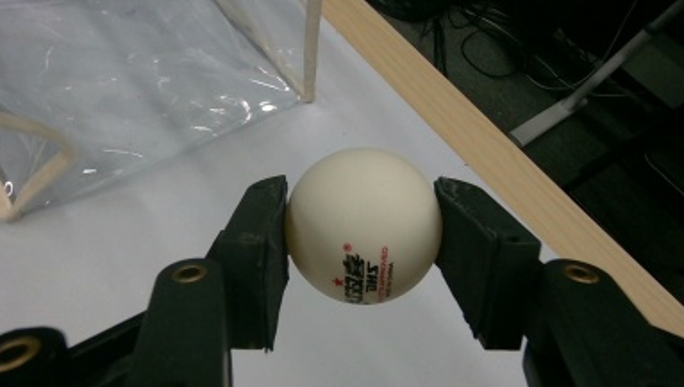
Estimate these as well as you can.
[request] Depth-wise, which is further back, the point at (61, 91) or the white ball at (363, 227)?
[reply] the point at (61, 91)
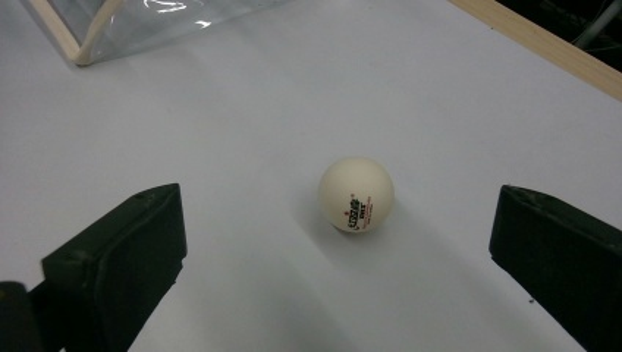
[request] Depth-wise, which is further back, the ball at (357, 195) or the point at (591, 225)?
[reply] the ball at (357, 195)
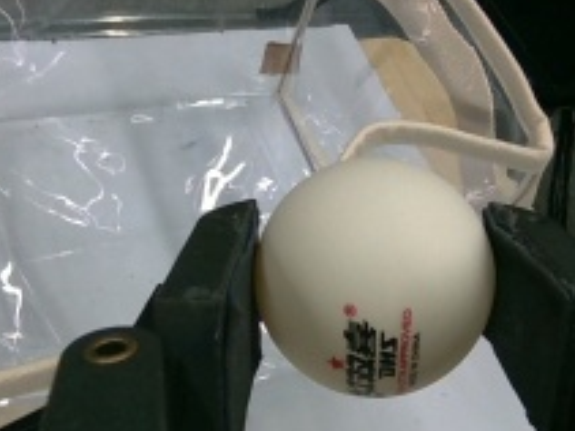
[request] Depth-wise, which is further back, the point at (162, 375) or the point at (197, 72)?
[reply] the point at (197, 72)
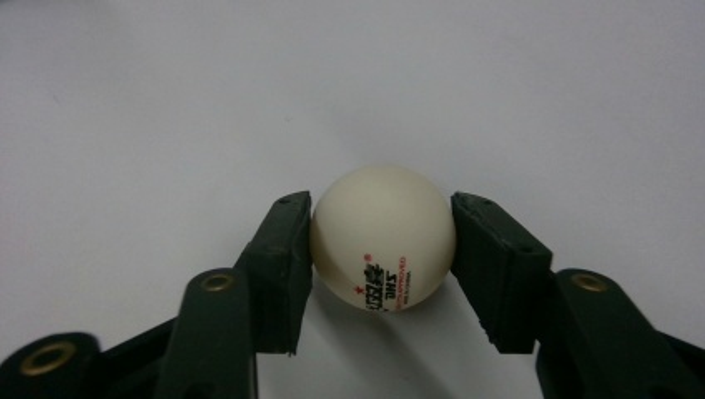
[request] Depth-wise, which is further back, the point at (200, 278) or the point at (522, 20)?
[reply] the point at (522, 20)
